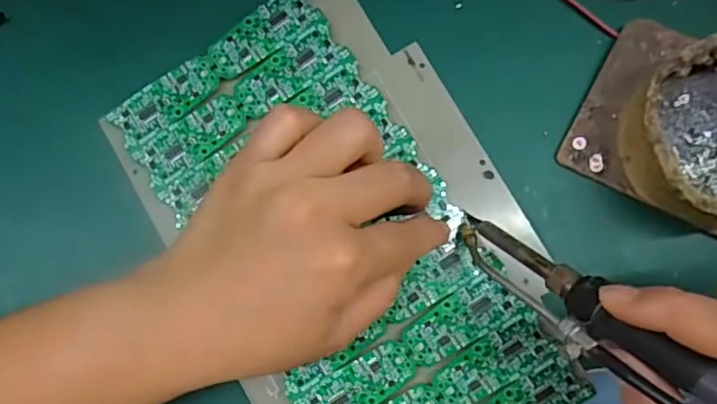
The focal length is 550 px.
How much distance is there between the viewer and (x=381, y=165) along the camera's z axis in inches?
9.17

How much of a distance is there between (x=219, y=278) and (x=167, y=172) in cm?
10.2

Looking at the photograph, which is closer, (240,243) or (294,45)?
(240,243)

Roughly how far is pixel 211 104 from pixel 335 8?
8.5 cm

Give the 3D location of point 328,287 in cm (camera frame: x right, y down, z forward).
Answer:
(-1.2, 3.3, 20.9)

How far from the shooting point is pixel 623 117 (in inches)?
11.85

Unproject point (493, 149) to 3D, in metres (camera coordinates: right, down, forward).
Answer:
(0.068, -0.026, 0.301)

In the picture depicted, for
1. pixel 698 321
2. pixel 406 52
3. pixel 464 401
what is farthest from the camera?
pixel 406 52

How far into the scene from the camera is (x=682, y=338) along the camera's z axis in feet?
0.665

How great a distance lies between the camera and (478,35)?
1.025 feet

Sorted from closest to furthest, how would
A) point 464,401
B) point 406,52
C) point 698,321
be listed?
point 698,321, point 464,401, point 406,52

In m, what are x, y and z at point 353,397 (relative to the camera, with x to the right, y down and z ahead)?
(-0.003, 0.099, 0.273)

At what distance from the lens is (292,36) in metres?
0.298

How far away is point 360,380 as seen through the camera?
0.274m

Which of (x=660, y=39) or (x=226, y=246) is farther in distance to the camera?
(x=660, y=39)

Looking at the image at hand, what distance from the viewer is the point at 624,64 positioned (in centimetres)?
30.6

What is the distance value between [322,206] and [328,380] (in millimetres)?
107

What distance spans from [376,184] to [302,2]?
127 mm

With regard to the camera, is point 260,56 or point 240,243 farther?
point 260,56

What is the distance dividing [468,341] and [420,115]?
0.118 metres

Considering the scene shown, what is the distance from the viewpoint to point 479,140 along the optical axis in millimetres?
302

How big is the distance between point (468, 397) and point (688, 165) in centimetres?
15.6

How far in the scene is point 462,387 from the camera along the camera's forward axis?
0.276m
